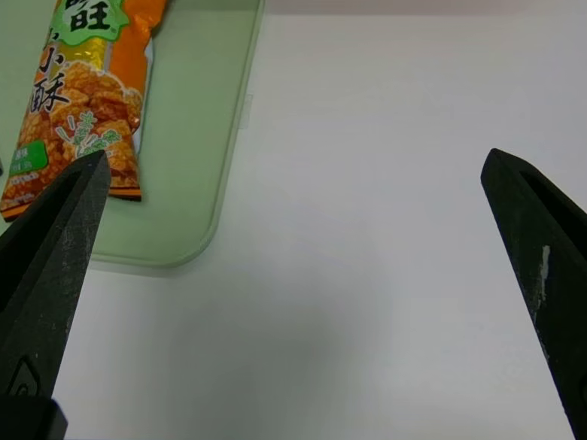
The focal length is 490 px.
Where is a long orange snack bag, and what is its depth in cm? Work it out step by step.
Position in the image: (83, 86)
Edges: (32, 87), (143, 104)
Apparent size = √((143 − 32)² + (104 − 87)²) = 112 px
Actual size ≈ 7.1 cm
Depth = focal length × actual size ÷ apparent size = 490 × 7.1 ÷ 112 = 31.1 cm
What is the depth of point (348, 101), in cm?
34.0
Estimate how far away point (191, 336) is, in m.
0.278
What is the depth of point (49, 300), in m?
0.083
